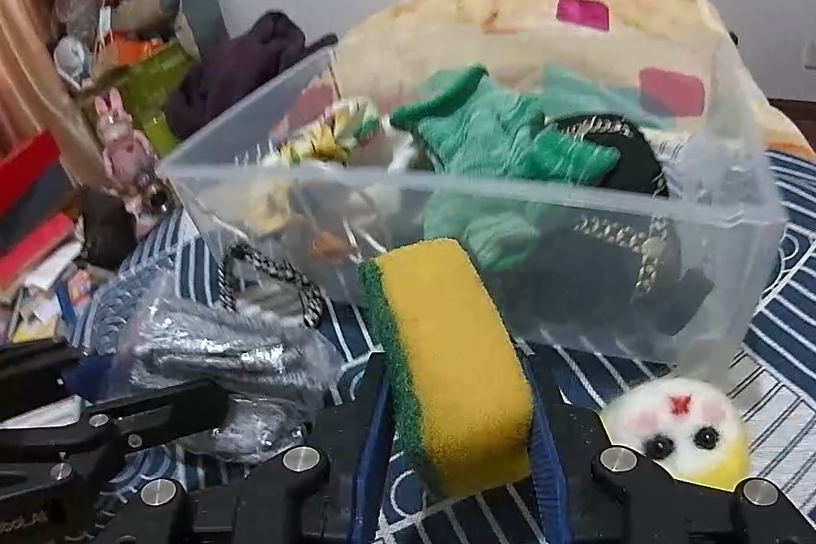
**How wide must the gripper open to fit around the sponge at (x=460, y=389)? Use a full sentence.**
Edge to edge, the sponge at (x=460, y=389) spans 27 mm.

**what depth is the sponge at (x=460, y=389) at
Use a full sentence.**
The estimated depth of the sponge at (x=460, y=389) from the camera is 92 mm.

